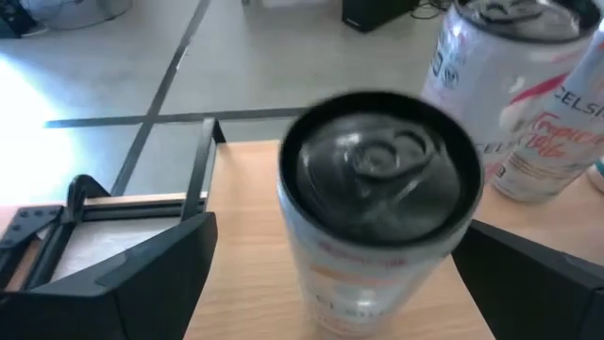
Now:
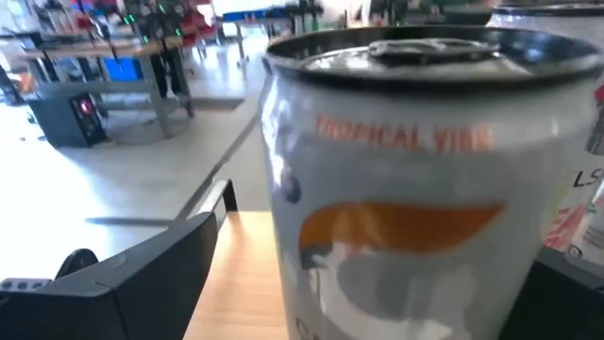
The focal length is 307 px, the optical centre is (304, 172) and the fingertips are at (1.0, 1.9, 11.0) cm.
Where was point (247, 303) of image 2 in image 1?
[254, 228]
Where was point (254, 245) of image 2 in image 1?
[253, 176]
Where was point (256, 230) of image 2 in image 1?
[253, 163]
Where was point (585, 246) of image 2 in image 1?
[510, 167]
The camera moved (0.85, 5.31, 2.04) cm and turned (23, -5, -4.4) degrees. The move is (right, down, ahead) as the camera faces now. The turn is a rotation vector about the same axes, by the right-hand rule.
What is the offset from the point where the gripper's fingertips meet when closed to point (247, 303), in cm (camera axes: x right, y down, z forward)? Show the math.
Match in image 1: (254, 228)
Lens distortion: small
With the camera's turn undone = (254, 228) rotated by (-23, 5, 4.4) degrees = (265, 368)
Disparity in y = 368 - 303 = 65 px
Pixels from centre = 368 - 172 = 196 px
Depth = (focal length × move down - pixels from centre × move ahead) / disparity = (307 × 5.31 - 196 × 2.04) / 65 = (1630.17 - 399.84) / 65 = 1230.33 / 65 = 18.9 cm
Right of the camera = (x - centre x) × depth / focal length = (247 - 304) × 18.9 / 307 = -3.5 cm
Down from the camera = (y - centre y) × depth / focal length = (303 - 172) × 18.9 / 307 = 8.1 cm
Offset = (right, down, depth) - fingertips = (-3.5, 8.1, 18.9) - (1.0, 1.9, 11.0) = (-4.5, 6.2, 7.9) cm
Between the fingers? no
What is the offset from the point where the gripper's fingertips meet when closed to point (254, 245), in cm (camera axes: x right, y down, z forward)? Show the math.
Match in image 1: (253, 176)
Lens distortion: small
With the camera's turn undone = (253, 176) rotated by (-23, 5, 4.4) degrees = (272, 303)
Disparity in y = 303 - 245 = 58 px
Pixels from centre = 303 - 172 = 131 px
Depth = (focal length × move down - pixels from centre × move ahead) / disparity = (307 × 5.31 - 131 × 2.04) / 58 = (1630.17 - 267.24) / 58 = 1362.93 / 58 = 23.5 cm
Right of the camera = (x - centre x) × depth / focal length = (254 - 304) × 23.5 / 307 = -3.8 cm
Down from the camera = (y - centre y) × depth / focal length = (245 - 172) × 23.5 / 307 = 5.6 cm
Offset = (right, down, depth) - fingertips = (-3.8, 5.6, 23.5) - (1.0, 1.9, 11.0) = (-4.8, 3.7, 12.5) cm
Between the fingers? no
